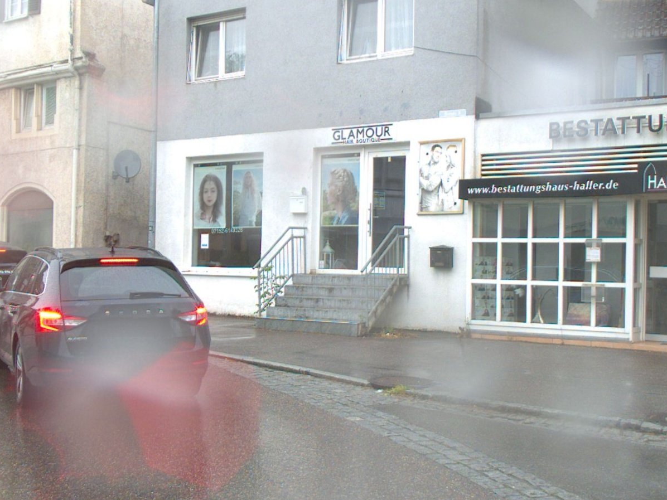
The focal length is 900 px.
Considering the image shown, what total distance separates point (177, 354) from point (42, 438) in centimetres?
138

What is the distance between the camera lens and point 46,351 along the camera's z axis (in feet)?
25.6

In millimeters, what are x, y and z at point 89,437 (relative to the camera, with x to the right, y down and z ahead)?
(-2103, 1537, 7667)

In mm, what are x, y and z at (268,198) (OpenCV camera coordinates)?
(-1318, -991, 18236)

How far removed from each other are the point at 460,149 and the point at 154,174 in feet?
23.2

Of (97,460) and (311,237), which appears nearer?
(97,460)

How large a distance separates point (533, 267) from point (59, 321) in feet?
29.5

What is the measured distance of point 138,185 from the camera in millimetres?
23194

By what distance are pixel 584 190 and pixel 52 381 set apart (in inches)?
367

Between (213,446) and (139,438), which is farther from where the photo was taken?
(213,446)

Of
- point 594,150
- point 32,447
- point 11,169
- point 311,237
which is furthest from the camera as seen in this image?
point 11,169

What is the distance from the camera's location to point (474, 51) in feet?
52.3

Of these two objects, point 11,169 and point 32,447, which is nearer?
point 32,447

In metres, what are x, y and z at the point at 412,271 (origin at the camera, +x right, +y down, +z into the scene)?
(1.44, 0.36, 16.37)

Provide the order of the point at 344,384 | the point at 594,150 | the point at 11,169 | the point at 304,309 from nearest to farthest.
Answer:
the point at 344,384 → the point at 594,150 → the point at 304,309 → the point at 11,169

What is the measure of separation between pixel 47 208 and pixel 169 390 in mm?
15804

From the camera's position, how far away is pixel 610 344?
14.1 metres

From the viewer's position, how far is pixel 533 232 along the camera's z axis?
14.9m

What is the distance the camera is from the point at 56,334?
25.7 ft

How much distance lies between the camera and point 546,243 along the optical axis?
15392 mm

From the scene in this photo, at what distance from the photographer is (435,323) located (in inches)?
637

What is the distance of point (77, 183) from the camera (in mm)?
21477

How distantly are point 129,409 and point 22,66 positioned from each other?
658 inches
